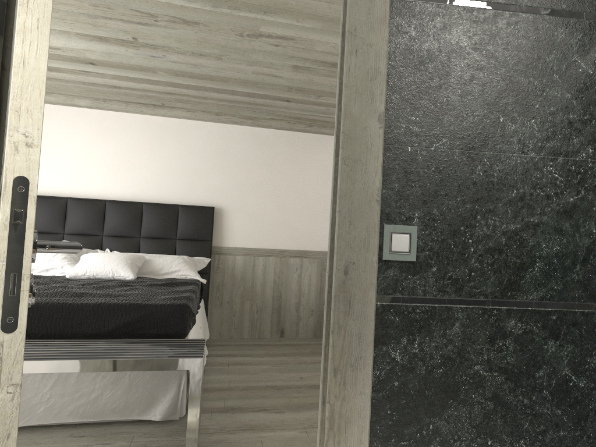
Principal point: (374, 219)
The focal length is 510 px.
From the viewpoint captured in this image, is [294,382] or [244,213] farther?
[244,213]

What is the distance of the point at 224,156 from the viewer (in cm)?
642

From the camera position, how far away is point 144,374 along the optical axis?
11.1ft

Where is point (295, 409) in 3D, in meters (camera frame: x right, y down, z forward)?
(-0.59, 1.42, 3.81)

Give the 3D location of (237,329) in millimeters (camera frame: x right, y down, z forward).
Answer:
(-1724, 1375, 6388)

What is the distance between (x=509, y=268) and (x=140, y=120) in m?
5.57

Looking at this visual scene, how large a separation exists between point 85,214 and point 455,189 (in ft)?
17.5

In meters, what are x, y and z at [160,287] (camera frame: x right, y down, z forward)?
(-1.91, 0.61, 4.56)

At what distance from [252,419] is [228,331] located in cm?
297

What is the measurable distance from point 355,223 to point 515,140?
2.25 feet

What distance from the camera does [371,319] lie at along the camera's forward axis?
5.95 ft

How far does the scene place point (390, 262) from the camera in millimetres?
1847

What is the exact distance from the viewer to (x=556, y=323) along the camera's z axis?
191cm

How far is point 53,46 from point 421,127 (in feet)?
12.8

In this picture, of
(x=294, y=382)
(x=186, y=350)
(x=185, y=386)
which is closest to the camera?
(x=186, y=350)

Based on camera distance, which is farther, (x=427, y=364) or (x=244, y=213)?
(x=244, y=213)

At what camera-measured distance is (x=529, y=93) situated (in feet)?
6.37

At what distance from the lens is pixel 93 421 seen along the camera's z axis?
10.9 ft

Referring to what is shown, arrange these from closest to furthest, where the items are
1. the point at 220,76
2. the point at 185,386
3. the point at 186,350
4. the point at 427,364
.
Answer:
the point at 427,364 → the point at 186,350 → the point at 185,386 → the point at 220,76

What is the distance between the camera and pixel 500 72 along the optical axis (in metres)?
1.93

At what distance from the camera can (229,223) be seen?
21.0 ft

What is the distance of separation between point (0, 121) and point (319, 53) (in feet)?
9.04

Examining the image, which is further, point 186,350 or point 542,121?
point 186,350
